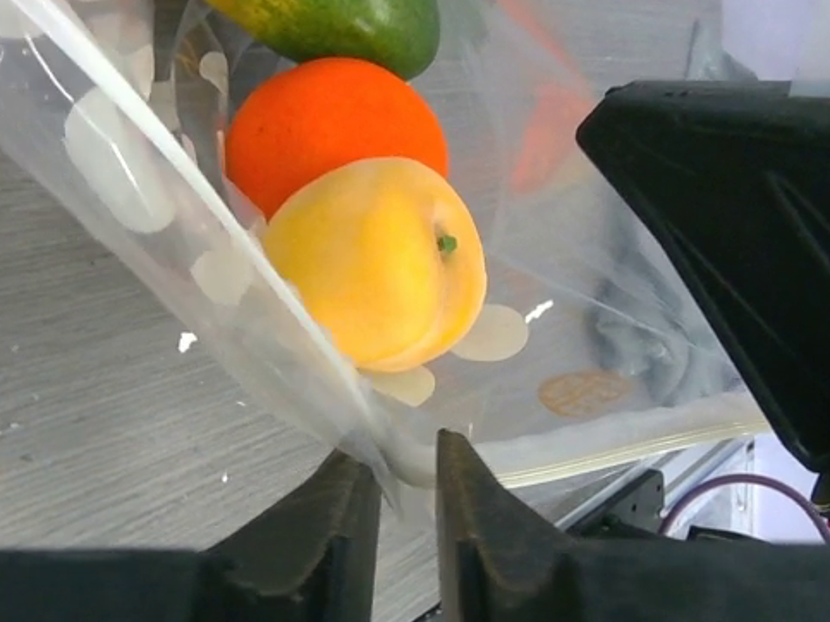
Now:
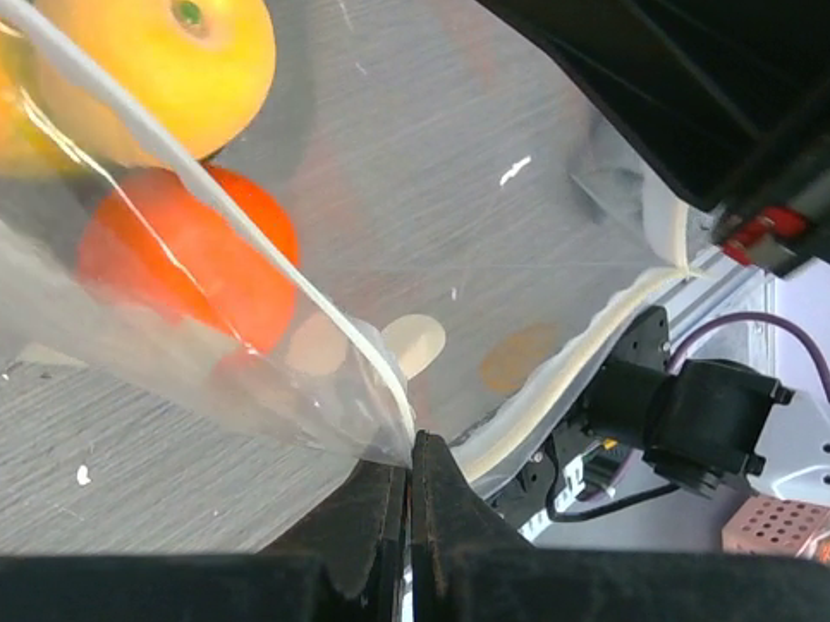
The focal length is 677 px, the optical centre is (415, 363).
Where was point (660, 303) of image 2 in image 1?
[656, 467]
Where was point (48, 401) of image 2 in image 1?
[23, 488]
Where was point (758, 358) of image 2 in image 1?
[739, 529]
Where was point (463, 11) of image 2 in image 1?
[507, 153]
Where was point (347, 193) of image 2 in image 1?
hidden
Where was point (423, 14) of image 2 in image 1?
[473, 148]
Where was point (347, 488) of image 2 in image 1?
on the gripper
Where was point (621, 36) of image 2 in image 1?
moved
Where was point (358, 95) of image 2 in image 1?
hidden
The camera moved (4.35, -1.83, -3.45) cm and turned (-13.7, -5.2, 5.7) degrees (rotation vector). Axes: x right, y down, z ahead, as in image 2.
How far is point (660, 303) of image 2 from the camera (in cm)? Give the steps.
Match in image 1: (656, 467)
Lens distortion: small
Without the rotation = (656, 467) rotated by (13.7, 5.2, -5.7) degrees = (728, 277)
Shift in x = 728 - 660 = 68 px
Pixels from centre = 728 - 415 = 313 px
Depth = (focal length * move right - pixels from centre * move ahead) / shift = (677 * 4.35 - 313 * (-3.45)) / 68 = (2944.95 - (-1079.85)) / 68 = 4024.8 / 68 = 59.2 cm
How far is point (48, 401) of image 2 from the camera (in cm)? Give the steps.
Match in image 1: (23, 488)
Lens distortion: small
Without the rotation = (23, 488) rotated by (13.7, 5.2, -5.7) degrees = (114, 356)
Shift in x = 114 - 48 = 66 px
Pixels from centre = 114 - 415 = -301 px
Depth = (focal length * move right - pixels from centre * move ahead) / shift = (677 * 4.35 - (-301) * (-3.45)) / 66 = (2944.95 - 1038.45) / 66 = 1906.5 / 66 = 28.9 cm
